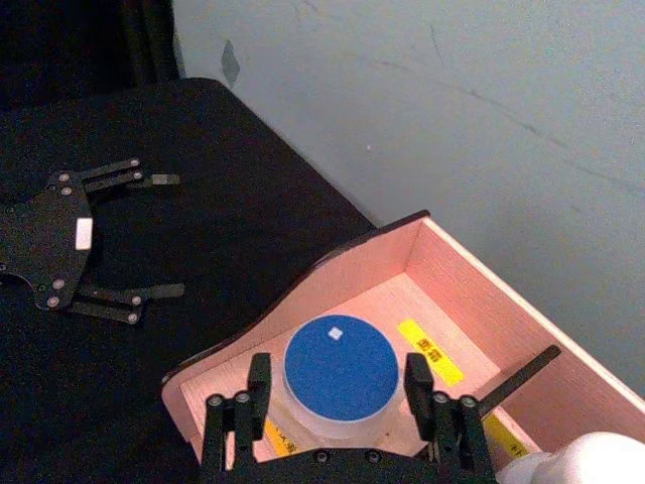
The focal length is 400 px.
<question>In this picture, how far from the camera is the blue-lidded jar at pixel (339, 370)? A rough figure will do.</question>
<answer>17 cm.</answer>
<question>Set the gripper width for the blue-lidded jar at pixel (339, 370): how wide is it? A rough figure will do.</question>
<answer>5 cm.</answer>
